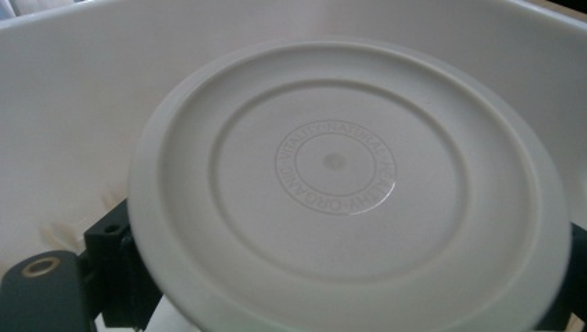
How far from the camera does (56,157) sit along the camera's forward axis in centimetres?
10.7

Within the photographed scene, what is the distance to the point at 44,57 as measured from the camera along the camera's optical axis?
8.9 cm

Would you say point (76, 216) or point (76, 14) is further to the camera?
point (76, 216)

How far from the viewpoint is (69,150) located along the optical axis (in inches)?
4.29

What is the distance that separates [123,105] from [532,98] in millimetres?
147

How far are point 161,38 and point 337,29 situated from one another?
8.5 centimetres

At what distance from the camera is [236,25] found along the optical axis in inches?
4.80

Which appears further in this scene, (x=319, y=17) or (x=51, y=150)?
(x=319, y=17)

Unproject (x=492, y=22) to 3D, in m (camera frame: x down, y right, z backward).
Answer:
(-0.050, 0.069, -0.103)

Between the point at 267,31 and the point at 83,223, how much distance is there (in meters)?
0.12

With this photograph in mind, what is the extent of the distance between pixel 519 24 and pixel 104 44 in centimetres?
13.6

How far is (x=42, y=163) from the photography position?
0.11 metres

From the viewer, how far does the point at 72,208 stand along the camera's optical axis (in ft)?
0.40

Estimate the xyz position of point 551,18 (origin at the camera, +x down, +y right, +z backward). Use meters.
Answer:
(-0.045, 0.078, -0.091)

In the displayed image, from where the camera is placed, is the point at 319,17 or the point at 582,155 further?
the point at 319,17

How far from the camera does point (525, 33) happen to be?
0.10 m

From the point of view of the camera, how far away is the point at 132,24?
0.10 metres

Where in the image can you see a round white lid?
(346, 183)
